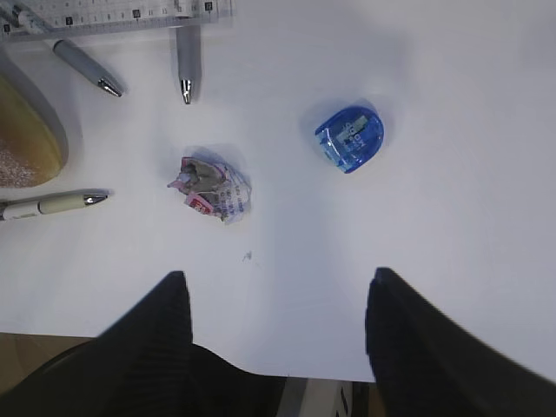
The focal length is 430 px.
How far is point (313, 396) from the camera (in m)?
0.757
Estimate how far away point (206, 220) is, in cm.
31.6
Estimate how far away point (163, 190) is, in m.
0.318
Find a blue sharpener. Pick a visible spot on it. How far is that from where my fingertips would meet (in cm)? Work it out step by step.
Where the fingertips would meet: pixel (275, 281), depth ≈ 12.1 cm
Blue sharpener: pixel (350, 138), depth ≈ 26.8 cm
Ahead = object depth − fingertip depth = 26.8 − 12.1 = 14.7 cm
Right of the fingertips ≈ 4.6 cm
Down from the fingertips ≈ -5.9 cm
Distance = √(ahead² + right² + down²) = √(14.7² + 4.6² + (-5.9)²) = 16.5 cm
